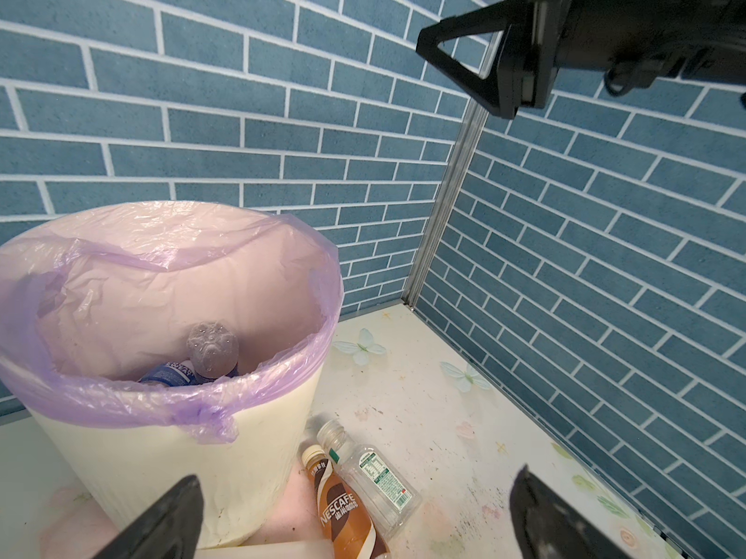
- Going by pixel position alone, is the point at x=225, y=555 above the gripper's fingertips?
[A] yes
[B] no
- [B] no
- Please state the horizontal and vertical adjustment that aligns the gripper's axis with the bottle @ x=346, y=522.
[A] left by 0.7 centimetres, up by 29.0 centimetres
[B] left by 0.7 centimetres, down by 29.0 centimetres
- [B] left by 0.7 centimetres, down by 29.0 centimetres
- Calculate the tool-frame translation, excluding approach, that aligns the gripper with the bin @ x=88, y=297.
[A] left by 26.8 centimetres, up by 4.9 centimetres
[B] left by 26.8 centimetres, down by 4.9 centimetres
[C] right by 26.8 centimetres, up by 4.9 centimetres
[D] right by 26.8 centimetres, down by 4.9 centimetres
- [B] left by 26.8 centimetres, down by 4.9 centimetres
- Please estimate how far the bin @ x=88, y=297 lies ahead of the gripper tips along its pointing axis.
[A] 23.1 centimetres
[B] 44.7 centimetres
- [A] 23.1 centimetres
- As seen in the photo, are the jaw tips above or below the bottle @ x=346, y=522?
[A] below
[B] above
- [B] above
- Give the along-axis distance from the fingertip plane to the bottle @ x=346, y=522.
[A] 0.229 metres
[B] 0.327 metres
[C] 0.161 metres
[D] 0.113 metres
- [C] 0.161 metres
